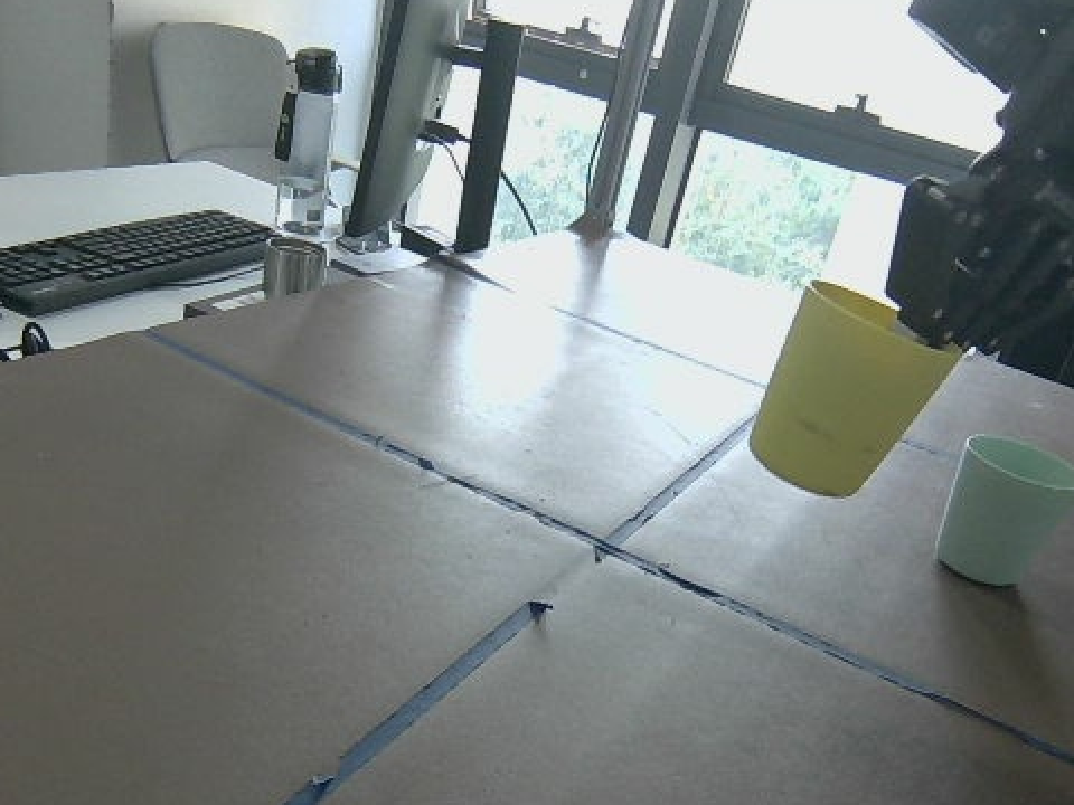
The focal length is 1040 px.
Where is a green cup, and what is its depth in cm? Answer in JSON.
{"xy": [1014, 490], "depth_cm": 65.9}
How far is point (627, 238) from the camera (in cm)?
141.3
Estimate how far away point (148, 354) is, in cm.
75.6
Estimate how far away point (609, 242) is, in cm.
136.5
